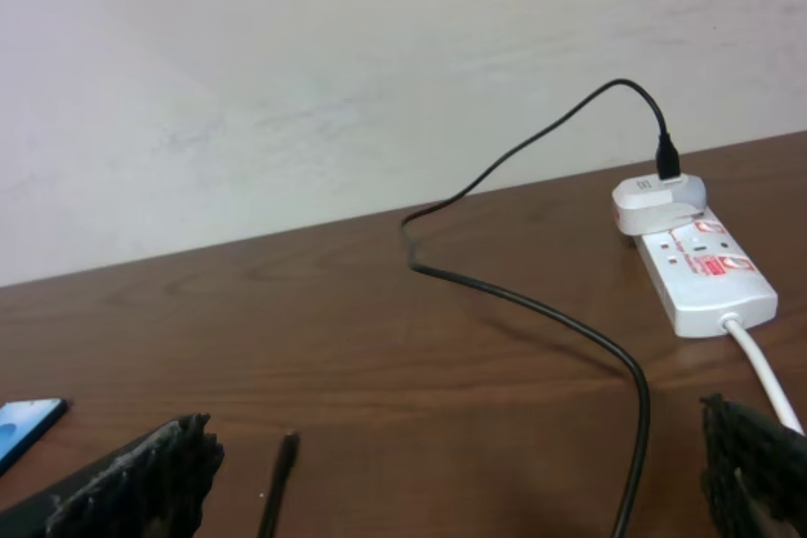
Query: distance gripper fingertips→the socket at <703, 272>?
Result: ~307 millimetres
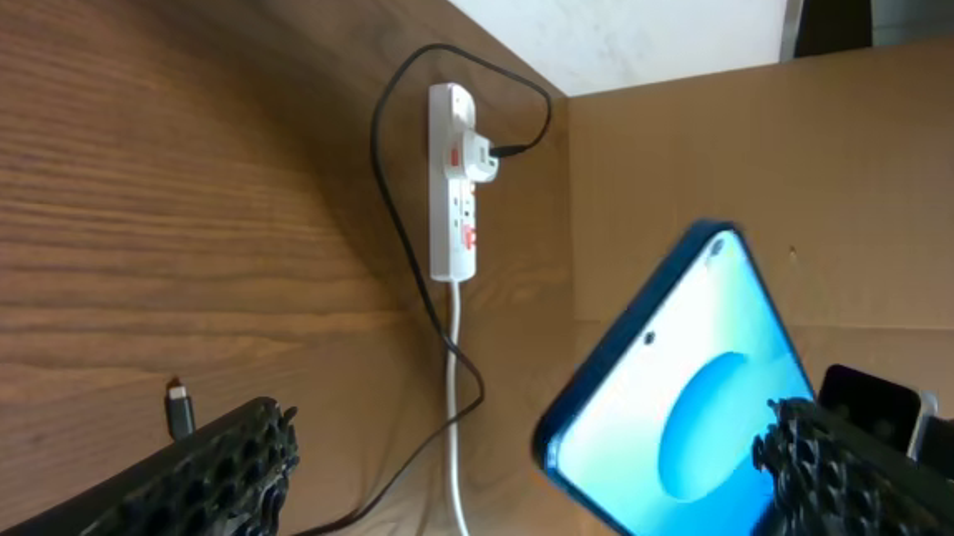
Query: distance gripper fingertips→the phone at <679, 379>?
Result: ~55 millimetres
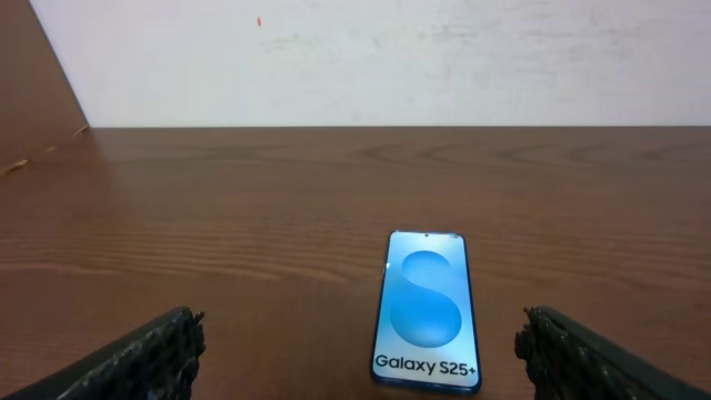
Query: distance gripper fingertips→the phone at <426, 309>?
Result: ~204 millimetres
